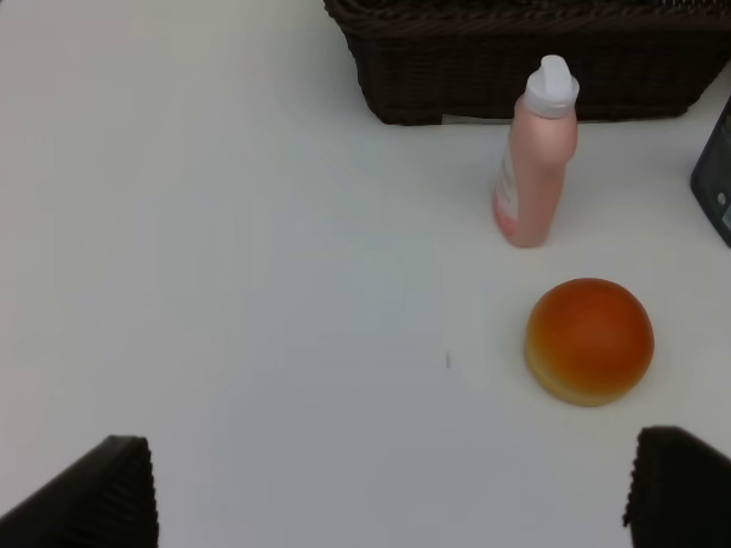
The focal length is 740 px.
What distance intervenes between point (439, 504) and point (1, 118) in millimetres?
412

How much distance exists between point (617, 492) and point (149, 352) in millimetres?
270

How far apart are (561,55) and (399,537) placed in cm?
30.8

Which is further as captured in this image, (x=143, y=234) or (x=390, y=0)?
(x=390, y=0)

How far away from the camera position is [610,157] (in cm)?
52.8

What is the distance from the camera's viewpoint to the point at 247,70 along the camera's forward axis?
57.3 centimetres

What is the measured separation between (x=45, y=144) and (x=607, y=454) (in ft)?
1.386

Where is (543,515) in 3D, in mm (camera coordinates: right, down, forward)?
(91, 124, 382)

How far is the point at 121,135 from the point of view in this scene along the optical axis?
1.745 ft

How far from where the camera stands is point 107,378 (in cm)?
42.3

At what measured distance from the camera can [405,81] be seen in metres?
0.492

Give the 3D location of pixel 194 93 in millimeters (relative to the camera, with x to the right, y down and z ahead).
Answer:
(-129, -136, 557)

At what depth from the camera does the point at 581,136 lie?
1.770ft

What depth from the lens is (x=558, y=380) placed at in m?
0.396

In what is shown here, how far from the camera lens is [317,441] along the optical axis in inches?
15.88

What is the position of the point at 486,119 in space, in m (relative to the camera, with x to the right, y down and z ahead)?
(0.090, -0.114, 0.546)

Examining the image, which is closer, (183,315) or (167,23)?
(183,315)

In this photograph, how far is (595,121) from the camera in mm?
548

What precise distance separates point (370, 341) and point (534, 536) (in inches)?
5.46

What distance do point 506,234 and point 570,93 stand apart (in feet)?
0.362

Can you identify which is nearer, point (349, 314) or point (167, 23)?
point (349, 314)
